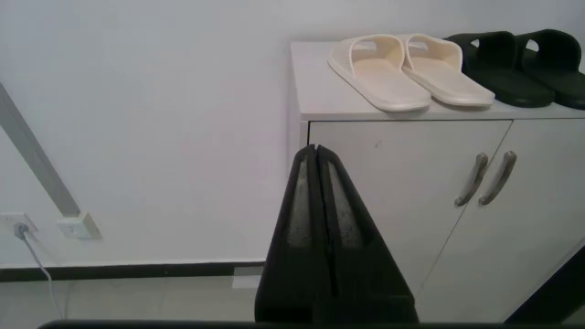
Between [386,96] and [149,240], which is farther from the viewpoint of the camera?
[149,240]

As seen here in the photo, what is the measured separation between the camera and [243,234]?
2.661ft

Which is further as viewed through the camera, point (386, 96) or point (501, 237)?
point (501, 237)

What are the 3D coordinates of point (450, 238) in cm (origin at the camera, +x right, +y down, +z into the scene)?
(25.2, 11.0, 46.0)

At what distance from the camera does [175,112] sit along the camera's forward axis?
1.899ft

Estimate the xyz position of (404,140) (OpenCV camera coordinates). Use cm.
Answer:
(13.0, -3.2, 33.2)

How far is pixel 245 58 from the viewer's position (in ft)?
1.730

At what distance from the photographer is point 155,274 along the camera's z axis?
2.895ft

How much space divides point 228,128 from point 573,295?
32.30 inches

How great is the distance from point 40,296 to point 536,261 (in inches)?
47.92

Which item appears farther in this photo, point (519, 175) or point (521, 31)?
point (521, 31)

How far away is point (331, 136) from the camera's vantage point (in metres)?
0.318

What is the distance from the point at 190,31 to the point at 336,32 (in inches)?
9.81

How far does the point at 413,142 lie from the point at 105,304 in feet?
3.060

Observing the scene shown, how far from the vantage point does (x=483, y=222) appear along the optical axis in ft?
1.445

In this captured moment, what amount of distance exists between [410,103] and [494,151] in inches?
5.83

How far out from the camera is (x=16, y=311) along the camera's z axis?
0.818 meters

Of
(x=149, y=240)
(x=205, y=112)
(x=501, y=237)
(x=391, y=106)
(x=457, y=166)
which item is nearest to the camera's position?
(x=391, y=106)

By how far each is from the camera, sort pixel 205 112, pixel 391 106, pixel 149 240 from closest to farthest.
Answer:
pixel 391 106 → pixel 205 112 → pixel 149 240

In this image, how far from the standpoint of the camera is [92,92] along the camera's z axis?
542 millimetres

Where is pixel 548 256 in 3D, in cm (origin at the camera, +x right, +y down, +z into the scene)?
(45.7, 15.4, 51.1)

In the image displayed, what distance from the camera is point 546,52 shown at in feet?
1.286

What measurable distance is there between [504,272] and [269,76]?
0.566m
